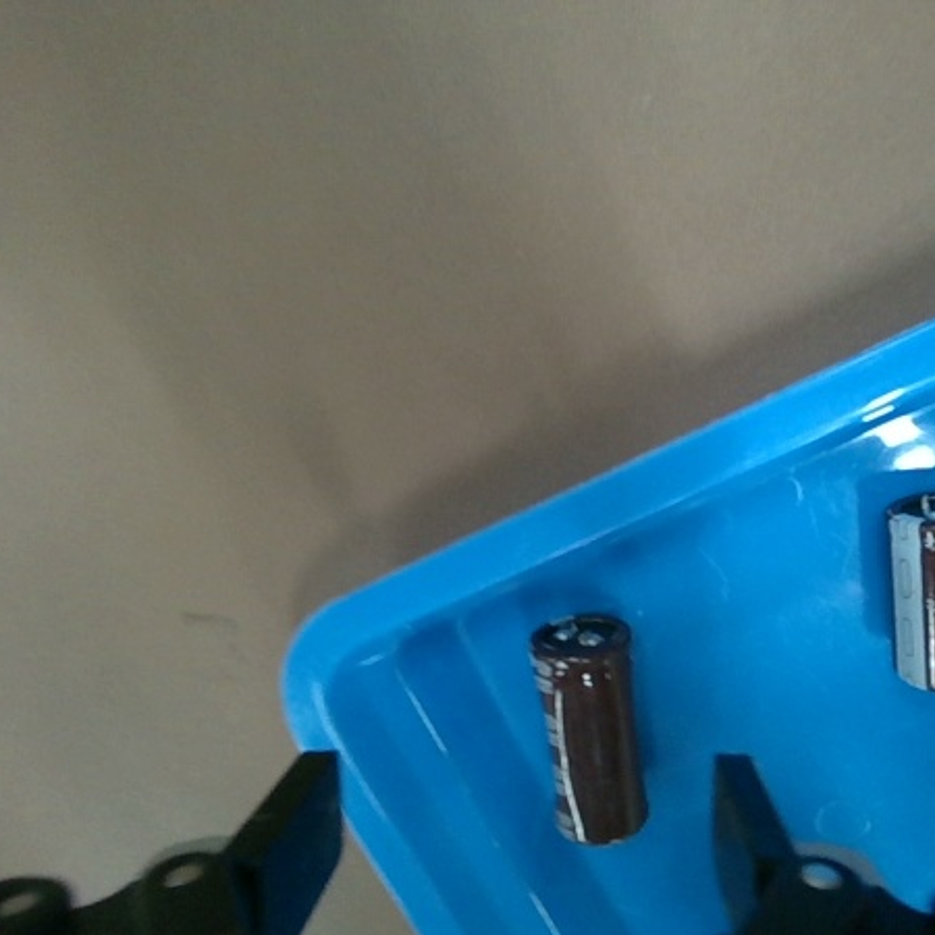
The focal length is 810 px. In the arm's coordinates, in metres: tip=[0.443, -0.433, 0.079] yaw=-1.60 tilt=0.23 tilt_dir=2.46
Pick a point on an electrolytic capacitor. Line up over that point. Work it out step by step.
Electrolytic capacitor: pixel (593, 726)
Spot straight below the gripper: (566, 682)
Offset right in the picture ≈ 0.007 m
Offset up in the picture ≈ -0.013 m
Picture right, in the arm's axes = (cos(yaw), sin(yaw)) = (cos(-1.60), sin(-1.60)) = (-0.029, -1.000)
Picture up, in the arm's axes = (-sin(yaw), cos(yaw)) = (1.000, -0.029)
Move = offset right × picture right + offset up × picture up = 0.007 × (-0.029, -1.000) + (-0.013) × (1.000, -0.029) = (-0.013, -0.007) m
New position = tip + move = (0.443, -0.433) + (-0.013, -0.007) = (0.430, -0.440) m
Length of the move = √((-0.013)² + (-0.007)²) = 0.015 m
Lined up before the move (within 0.02 m)? 0.015 < 0.02, so yes
